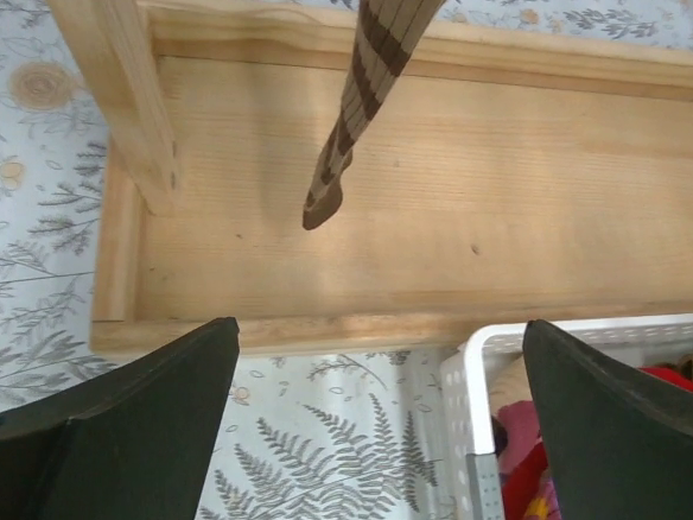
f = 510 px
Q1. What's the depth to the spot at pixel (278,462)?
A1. 31.1 cm

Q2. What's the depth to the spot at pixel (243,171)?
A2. 36.3 cm

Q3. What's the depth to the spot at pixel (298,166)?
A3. 37.2 cm

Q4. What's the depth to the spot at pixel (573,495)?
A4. 10.8 cm

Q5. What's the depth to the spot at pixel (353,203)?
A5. 37.0 cm

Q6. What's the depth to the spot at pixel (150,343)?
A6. 27.3 cm

